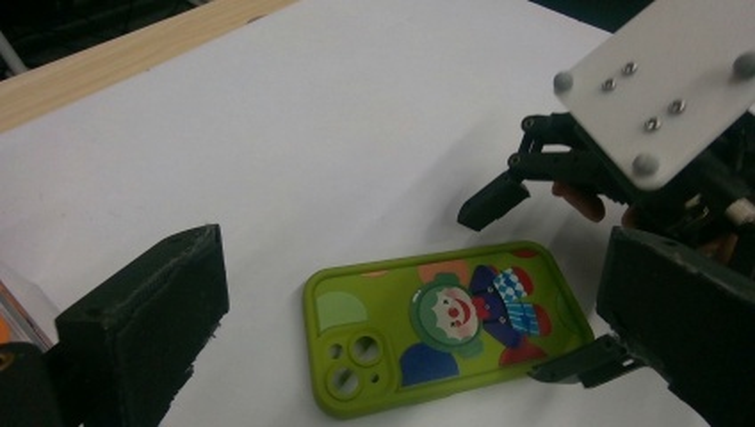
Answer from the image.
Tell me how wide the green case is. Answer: ~0.073 meters
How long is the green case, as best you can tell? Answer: ~0.151 meters
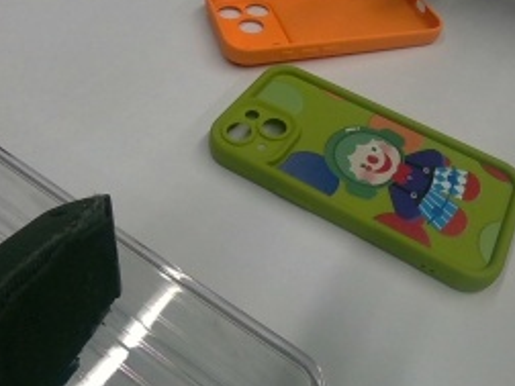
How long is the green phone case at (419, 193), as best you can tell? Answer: ~0.149 meters
